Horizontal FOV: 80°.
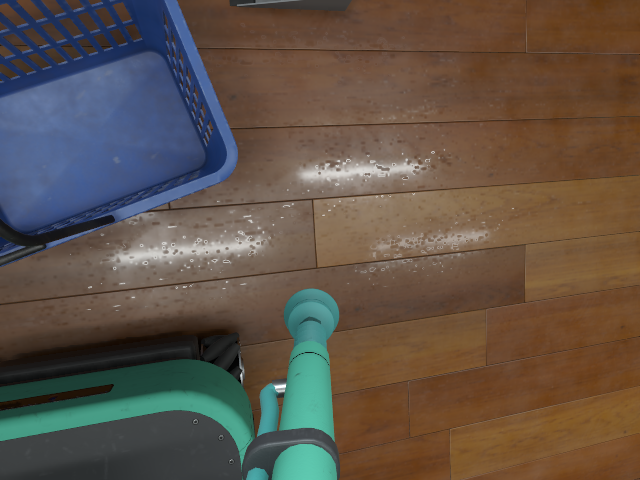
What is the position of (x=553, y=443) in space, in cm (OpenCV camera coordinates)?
(60.1, 52.4, 98.4)

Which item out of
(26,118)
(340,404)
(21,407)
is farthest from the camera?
(340,404)

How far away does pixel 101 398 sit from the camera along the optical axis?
0.483 metres

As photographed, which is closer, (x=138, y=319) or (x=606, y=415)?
(x=138, y=319)

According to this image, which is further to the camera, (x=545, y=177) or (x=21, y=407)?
(x=545, y=177)

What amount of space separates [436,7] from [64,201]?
0.794 meters

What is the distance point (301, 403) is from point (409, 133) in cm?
74.6

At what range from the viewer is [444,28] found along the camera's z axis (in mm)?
781

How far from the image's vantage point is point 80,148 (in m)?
0.653

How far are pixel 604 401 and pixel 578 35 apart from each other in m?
0.912

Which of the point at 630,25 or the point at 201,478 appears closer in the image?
the point at 201,478

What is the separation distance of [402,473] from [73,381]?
0.730 metres

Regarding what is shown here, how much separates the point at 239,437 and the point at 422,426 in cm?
53.5

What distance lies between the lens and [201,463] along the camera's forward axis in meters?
0.504

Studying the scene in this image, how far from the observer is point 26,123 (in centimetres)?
63.1

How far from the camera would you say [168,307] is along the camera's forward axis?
0.722 metres

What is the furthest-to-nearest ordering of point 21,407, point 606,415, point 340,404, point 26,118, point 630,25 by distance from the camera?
point 606,415
point 630,25
point 340,404
point 26,118
point 21,407

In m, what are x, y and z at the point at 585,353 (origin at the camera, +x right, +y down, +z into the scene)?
(0.675, 0.289, 0.972)

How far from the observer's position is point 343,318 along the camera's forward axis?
80.7 cm

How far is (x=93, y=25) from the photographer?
639mm

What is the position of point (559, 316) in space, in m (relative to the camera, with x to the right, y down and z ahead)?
(0.588, 0.188, 0.939)

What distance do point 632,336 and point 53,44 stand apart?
1392 mm

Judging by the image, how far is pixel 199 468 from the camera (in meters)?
0.504
